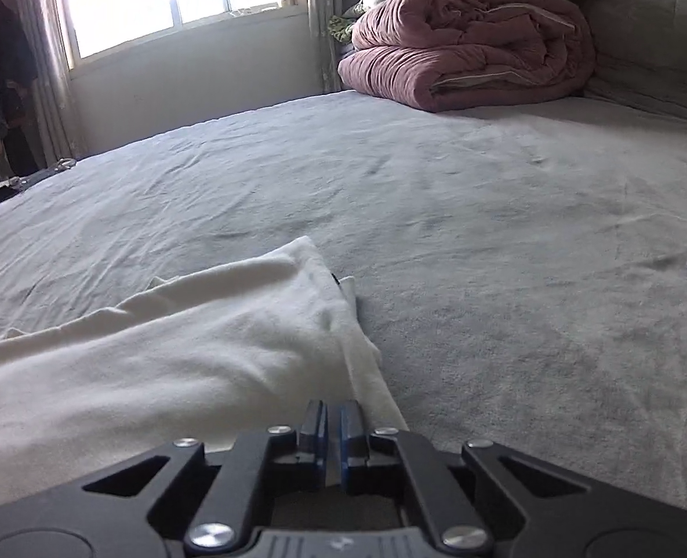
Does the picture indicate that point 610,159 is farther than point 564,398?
Yes

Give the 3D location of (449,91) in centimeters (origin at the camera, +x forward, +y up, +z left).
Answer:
(82.9, 39.6, -22.2)

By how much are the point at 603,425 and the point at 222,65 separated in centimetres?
252.9

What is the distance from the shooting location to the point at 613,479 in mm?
122

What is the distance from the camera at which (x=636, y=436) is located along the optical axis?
134mm

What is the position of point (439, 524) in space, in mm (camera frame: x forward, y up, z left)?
(57, -37, -15)

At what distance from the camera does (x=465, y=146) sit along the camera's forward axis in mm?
542

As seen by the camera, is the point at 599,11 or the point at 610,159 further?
the point at 599,11

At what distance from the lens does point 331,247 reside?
12.69 inches

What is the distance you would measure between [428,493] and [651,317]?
202 millimetres

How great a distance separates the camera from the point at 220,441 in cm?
14.1

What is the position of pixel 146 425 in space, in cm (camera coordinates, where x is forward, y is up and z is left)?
(14.4, -5.4, 7.4)

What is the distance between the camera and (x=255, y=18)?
2098 mm

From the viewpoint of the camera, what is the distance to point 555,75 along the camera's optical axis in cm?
84.5

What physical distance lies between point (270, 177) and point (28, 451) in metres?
0.444

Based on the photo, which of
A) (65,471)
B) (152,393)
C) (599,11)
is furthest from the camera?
(599,11)

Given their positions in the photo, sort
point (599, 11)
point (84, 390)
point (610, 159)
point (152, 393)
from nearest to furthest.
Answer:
point (152, 393), point (84, 390), point (610, 159), point (599, 11)

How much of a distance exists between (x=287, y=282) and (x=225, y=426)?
0.300 feet

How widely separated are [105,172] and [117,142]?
1.618 metres

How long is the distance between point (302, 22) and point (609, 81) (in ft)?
6.065

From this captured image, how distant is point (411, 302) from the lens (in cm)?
24.2

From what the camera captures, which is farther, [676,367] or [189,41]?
[189,41]

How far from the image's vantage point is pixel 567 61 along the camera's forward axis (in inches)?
33.39
